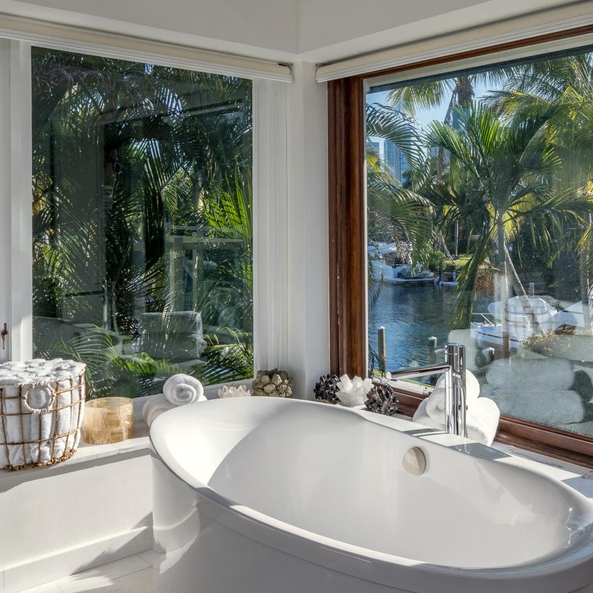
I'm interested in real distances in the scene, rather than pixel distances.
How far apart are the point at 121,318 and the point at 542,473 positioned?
1.83m

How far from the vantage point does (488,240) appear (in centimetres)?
262

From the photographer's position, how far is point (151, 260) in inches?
112

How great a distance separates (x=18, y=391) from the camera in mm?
2163

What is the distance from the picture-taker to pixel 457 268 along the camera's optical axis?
2.74m

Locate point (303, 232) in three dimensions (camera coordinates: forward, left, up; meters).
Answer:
(3.01, -0.03, 0.30)

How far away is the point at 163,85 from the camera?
9.30 ft

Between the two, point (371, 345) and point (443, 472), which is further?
point (371, 345)

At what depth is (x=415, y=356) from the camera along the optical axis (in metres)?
2.93

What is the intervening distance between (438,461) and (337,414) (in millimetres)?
470

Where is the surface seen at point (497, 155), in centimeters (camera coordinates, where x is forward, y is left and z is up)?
(257, -82, 57)

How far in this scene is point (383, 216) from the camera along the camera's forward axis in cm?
301

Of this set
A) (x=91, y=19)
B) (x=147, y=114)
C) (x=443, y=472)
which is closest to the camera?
(x=443, y=472)

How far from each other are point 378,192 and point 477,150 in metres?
0.54

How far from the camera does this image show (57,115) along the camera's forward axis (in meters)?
2.56

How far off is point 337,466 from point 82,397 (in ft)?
3.22

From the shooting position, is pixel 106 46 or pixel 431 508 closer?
pixel 431 508

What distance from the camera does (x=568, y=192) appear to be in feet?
7.78

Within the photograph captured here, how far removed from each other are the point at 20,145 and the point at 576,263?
217cm

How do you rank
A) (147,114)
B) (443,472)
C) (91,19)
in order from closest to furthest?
1. (443,472)
2. (91,19)
3. (147,114)

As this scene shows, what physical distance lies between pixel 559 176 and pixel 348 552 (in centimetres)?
172

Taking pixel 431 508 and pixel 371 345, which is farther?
pixel 371 345

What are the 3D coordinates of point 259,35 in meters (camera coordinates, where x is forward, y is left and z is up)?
(2.72, 0.16, 1.12)
